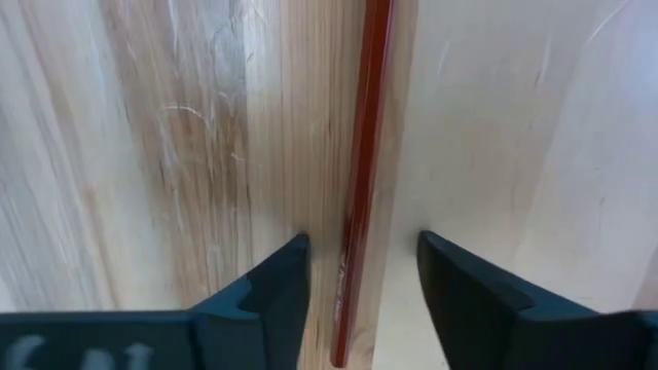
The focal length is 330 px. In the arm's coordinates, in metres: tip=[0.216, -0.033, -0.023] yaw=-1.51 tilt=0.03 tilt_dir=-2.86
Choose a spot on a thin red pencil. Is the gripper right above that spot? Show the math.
Thin red pencil: pixel (358, 206)
Going straight down, the gripper lands at: (363, 246)
Error right in the image ≈ -0.002 m
Error up in the image ≈ 0.017 m
Image right, in the arm's axes = (cos(yaw), sin(yaw)) = (cos(-1.51), sin(-1.51)) = (0.061, -0.998)
Image up, in the arm's axes = (-sin(yaw), cos(yaw)) = (0.998, 0.061)
Move = error right × image right + error up × image up = -0.002 × (0.061, -0.998) + 0.017 × (0.998, 0.061) = (0.017, 0.003) m
Goal = tip + move = (0.216, -0.033) + (0.017, 0.003) = (0.233, -0.030) m
Length of the move = √(0.017² + 0.003²) = 0.017 m
Lined up (within 0.02 m)? 0.017 < 0.02, so yes
